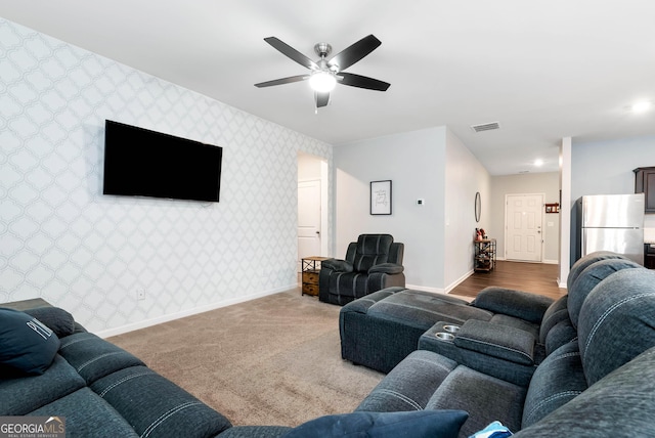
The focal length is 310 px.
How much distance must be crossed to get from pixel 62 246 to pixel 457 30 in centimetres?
379

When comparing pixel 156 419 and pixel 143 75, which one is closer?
pixel 156 419

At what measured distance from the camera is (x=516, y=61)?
2900 mm

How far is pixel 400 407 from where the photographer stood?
1119mm

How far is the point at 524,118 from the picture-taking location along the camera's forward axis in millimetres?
4387

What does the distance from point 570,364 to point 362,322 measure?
143 centimetres

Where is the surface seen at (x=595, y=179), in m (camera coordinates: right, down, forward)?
(4.86, -0.72, 5.59)

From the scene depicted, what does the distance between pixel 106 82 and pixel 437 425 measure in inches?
148

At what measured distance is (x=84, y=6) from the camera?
7.33 feet

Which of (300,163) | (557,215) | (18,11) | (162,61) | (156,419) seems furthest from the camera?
(557,215)

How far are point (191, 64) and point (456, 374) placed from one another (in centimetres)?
337

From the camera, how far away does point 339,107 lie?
161 inches

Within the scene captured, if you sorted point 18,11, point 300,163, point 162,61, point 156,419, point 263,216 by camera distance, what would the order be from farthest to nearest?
point 300,163
point 263,216
point 162,61
point 18,11
point 156,419

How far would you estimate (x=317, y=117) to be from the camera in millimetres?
4461

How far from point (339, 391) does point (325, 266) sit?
2.32 metres

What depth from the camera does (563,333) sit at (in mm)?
1365

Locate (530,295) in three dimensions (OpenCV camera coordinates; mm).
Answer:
(1530, 574, 2316)

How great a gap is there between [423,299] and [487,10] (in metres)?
2.21

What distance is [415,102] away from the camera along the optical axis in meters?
3.91

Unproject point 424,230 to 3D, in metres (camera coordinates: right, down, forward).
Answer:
(1.58, 0.19, 5.02)

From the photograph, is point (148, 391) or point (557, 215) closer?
point (148, 391)

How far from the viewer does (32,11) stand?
2.30m
